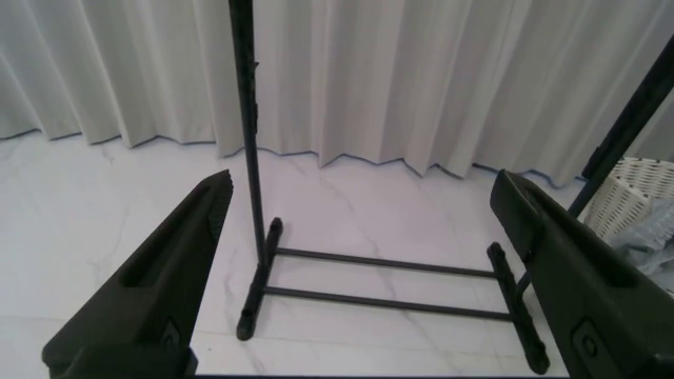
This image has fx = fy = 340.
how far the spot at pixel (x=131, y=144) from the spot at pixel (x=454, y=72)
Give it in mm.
Close to 1284 mm.
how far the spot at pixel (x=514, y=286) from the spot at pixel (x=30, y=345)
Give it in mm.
Close to 1229 mm.
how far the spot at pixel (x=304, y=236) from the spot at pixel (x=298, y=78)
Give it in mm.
Close to 592 mm.
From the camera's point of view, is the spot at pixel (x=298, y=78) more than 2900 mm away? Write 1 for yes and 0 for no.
0
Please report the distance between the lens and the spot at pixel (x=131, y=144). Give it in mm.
About 1381 mm from the camera.
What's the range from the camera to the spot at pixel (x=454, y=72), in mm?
I'd say 1197 mm.
